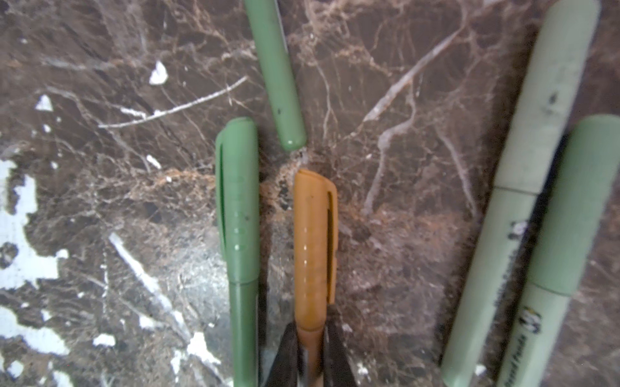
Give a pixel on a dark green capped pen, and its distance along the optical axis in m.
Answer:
(239, 200), 0.080 m

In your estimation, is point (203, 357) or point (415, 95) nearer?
point (415, 95)

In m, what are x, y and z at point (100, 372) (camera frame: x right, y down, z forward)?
(-0.105, 0.084, 0.109)

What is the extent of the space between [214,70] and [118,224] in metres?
0.08

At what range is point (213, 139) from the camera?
0.09 m

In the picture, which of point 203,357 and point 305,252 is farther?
point 203,357

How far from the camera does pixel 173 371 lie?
106mm

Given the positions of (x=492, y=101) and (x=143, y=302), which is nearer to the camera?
(x=492, y=101)

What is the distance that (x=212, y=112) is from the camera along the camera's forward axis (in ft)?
0.29

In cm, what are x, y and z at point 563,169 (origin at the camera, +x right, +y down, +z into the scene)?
(9.0, -0.8, 7.7)

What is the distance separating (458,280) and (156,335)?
0.14 meters

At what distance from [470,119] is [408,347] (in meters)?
0.09

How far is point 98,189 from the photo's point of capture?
0.10 m

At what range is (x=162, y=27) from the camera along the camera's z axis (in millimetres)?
85

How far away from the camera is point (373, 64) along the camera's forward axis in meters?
0.08

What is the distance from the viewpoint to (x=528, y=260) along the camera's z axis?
0.09m

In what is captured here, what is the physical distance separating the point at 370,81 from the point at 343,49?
0.01m

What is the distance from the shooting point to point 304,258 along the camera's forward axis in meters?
0.08
